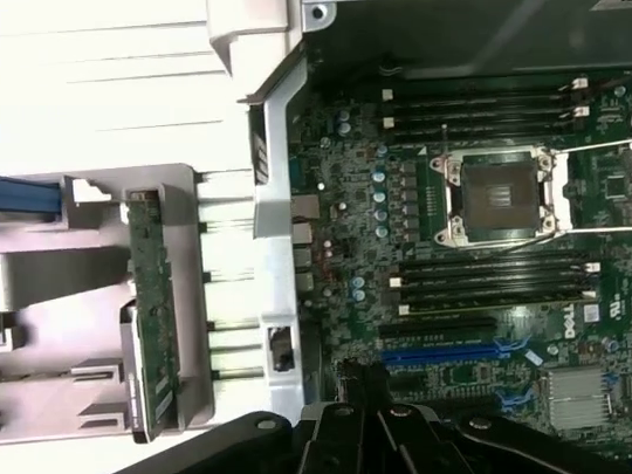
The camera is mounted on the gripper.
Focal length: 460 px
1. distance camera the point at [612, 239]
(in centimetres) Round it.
34 cm.
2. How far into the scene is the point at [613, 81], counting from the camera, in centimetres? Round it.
33 cm.
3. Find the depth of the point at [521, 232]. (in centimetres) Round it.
34 cm.
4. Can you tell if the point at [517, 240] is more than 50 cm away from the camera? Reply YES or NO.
NO.
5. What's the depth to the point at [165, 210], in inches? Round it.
13 in.
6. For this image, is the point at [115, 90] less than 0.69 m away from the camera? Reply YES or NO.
YES.
